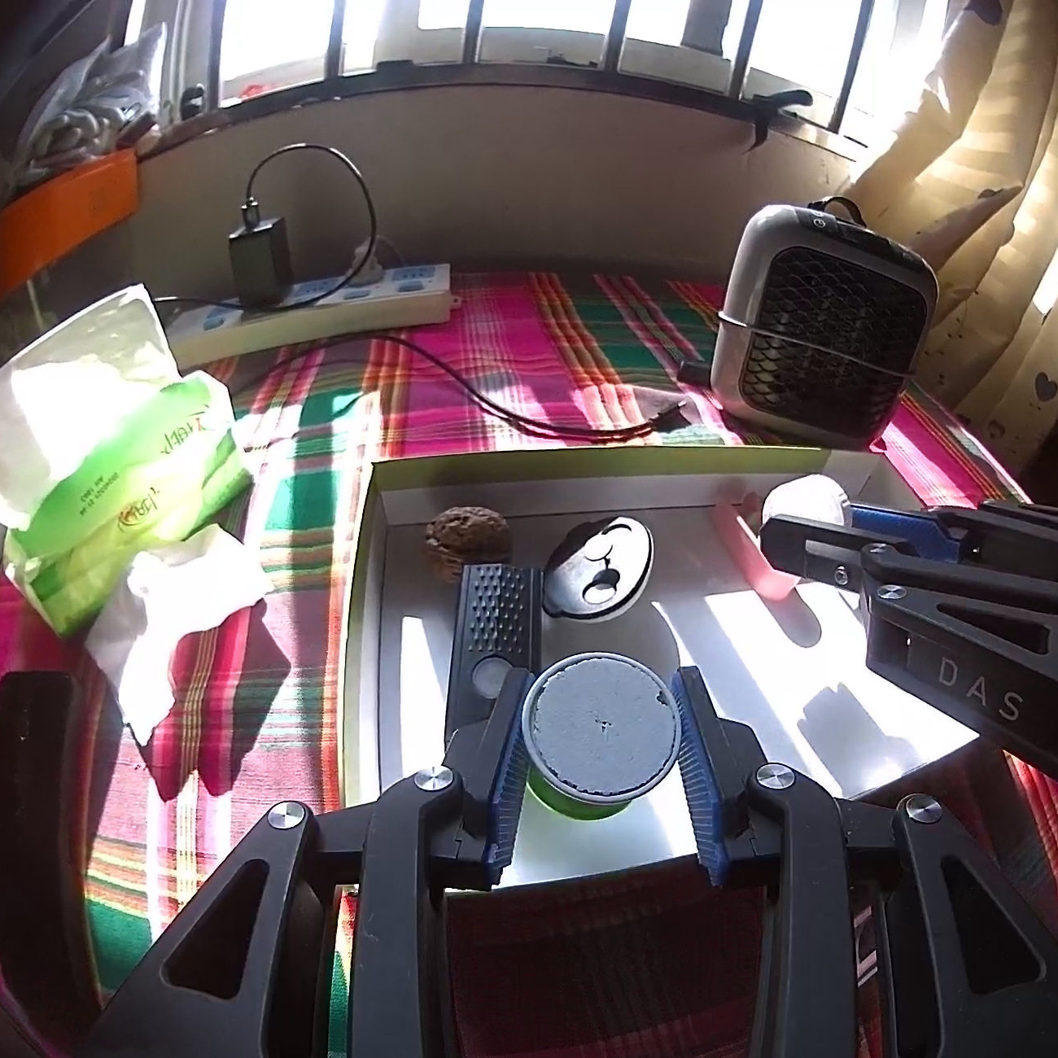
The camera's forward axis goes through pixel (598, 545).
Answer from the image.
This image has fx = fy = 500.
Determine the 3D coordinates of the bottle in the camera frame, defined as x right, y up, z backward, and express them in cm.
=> (7.1, 1.8, -16.2)
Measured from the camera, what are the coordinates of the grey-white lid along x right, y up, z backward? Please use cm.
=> (0.0, -3.6, -9.9)
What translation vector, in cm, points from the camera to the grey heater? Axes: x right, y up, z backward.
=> (11.9, 12.0, -22.7)
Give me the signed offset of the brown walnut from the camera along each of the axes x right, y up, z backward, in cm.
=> (-4.4, 0.7, -16.6)
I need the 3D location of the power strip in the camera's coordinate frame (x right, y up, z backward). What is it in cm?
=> (-20.0, 17.2, -28.9)
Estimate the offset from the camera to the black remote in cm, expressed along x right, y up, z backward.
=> (-3.2, -2.2, -14.7)
